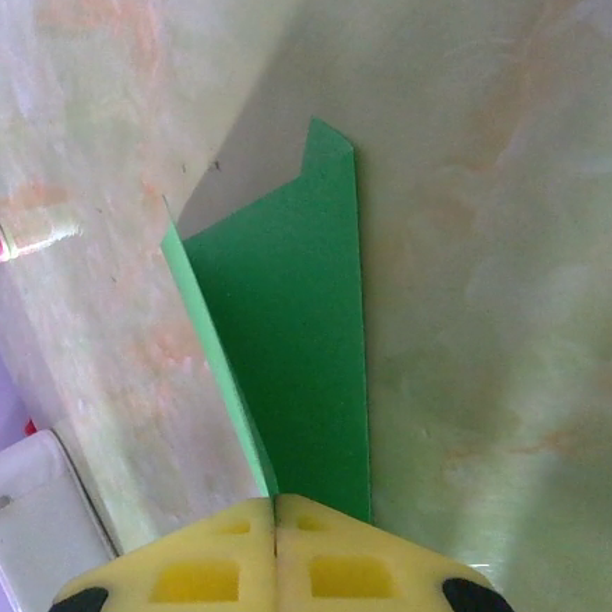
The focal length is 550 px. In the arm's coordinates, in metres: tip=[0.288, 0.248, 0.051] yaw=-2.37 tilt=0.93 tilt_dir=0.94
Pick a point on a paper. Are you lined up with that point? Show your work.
Paper: at (287, 337)
Going straight down, the gripper lands at: (420, 423)
Error right in the image: about -0.026 m
Error up in the image: about 0.015 m
Image right, in the arm's axes = (cos(yaw), sin(yaw)) = (cos(-2.37), sin(-2.37)) = (-0.717, -0.697)
Image up, in the arm's axes = (-sin(yaw), cos(yaw)) = (0.697, -0.717)
Move = error right * image right + error up * image up = -0.026 * (-0.717, -0.697) + 0.015 * (0.697, -0.717) = (0.029, 0.007) m
Goal = tip + move = (0.288, 0.248) + (0.029, 0.007) = (0.317, 0.255) m
Length of the move = sqrt(0.029^2 + 0.007^2) = 0.030 m
Lined up (within 0.02 m)? 0.030 >= 0.02, so no
